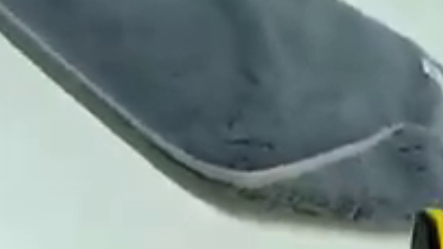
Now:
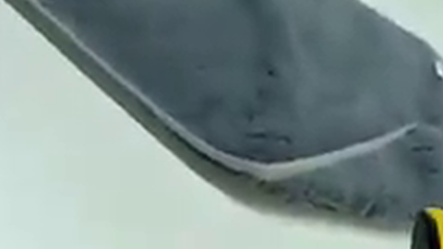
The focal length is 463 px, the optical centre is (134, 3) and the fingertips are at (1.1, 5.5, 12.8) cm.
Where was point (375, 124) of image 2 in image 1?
[361, 127]
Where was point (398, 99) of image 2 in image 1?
[386, 101]
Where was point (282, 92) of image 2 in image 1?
[263, 97]
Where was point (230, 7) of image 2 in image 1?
[207, 13]
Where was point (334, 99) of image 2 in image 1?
[318, 100]
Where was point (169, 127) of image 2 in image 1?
[147, 138]
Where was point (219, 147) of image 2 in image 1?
[198, 156]
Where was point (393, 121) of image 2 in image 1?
[379, 122]
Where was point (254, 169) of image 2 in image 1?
[234, 177]
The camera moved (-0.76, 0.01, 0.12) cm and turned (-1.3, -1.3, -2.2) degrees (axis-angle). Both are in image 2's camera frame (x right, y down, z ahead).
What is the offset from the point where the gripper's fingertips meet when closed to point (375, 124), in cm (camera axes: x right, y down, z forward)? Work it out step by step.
Match in image 1: (361, 127)
Lens distortion: too large to triangulate
Estimated depth ≈ 26.9 cm
Right of the camera ≈ 15.9 cm
Down from the camera ≈ 8.0 cm
Offset = (right, down, depth) − fingertips = (15.9, 8.0, 26.9) − (1.1, 5.5, 12.8) = (14.8, 2.5, 14.1) cm
Between the fingers? no
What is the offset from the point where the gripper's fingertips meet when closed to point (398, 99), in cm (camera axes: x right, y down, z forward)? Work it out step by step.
Match in image 1: (386, 101)
Lens distortion: too large to triangulate
Estimated depth ≈ 30.1 cm
Right of the camera ≈ 19.7 cm
Down from the camera ≈ 7.2 cm
Offset = (right, down, depth) − fingertips = (19.7, 7.2, 30.1) − (1.1, 5.5, 12.8) = (18.6, 1.7, 17.3) cm
Between the fingers? no
